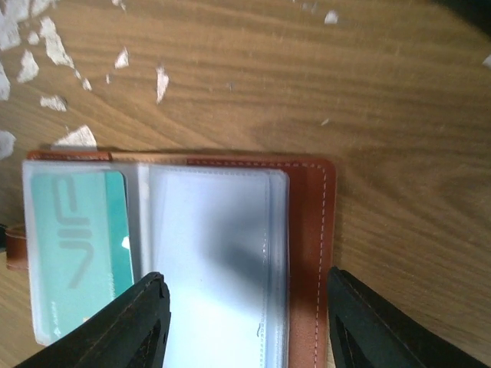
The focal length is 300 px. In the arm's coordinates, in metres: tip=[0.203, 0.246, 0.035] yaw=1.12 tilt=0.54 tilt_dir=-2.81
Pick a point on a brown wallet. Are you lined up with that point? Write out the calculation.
Brown wallet: pixel (311, 174)
Where the gripper would land: (266, 270)
Offset right in the picture ~ 0.015 m
Offset up in the picture ~ 0.035 m
Picture right, in the arm's axes = (cos(yaw), sin(yaw)) = (cos(1.12), sin(1.12)) = (0.436, 0.900)
Picture up, in the arm's axes = (-sin(yaw), cos(yaw)) = (-0.900, 0.436)
Move = offset right * picture right + offset up * picture up = 0.015 * (0.436, 0.900) + 0.035 * (-0.900, 0.436) = (-0.025, 0.029) m
Target = tip + move = (0.203, 0.246) + (-0.025, 0.029) = (0.178, 0.275) m
Distance to move = sqrt((-0.025)**2 + 0.029**2) = 0.038 m
Lined up (within 0.02 m)? 0.038 >= 0.02, so no
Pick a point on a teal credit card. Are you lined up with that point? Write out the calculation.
Teal credit card: pixel (80, 215)
Where the gripper would land: (266, 270)
Offset right in the picture ~ -0.089 m
Offset up in the picture ~ 0.016 m
Picture right, in the arm's axes = (cos(yaw), sin(yaw)) = (cos(1.12), sin(1.12)) = (0.436, 0.900)
Picture up, in the arm's axes = (-sin(yaw), cos(yaw)) = (-0.900, 0.436)
Move = offset right * picture right + offset up * picture up = -0.089 * (0.436, 0.900) + 0.016 * (-0.900, 0.436) = (-0.053, -0.073) m
Target = tip + move = (0.203, 0.246) + (-0.053, -0.073) = (0.150, 0.173) m
Distance to move = sqrt((-0.053)**2 + (-0.073)**2) = 0.090 m
Lined up (within 0.02 m)? 0.090 >= 0.02, so no
